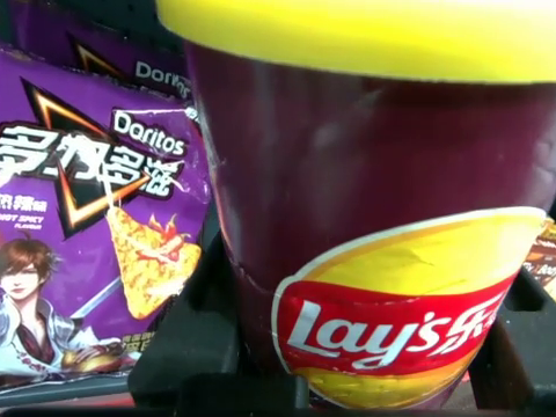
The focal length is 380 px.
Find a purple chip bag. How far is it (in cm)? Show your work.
Pixel: (85, 190)
Edge pixels: (83, 74), (83, 375)
Apparent size = 375 - 74 = 301 px
Actual size: about 20.5 cm
Depth = focal length * actual size / apparent size = 380 * 20.5 / 301 = 25.9 cm
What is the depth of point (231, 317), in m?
0.082
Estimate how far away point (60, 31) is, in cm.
31.0
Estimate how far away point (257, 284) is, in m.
0.068
